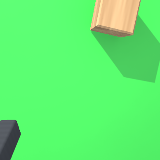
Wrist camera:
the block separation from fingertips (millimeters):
87
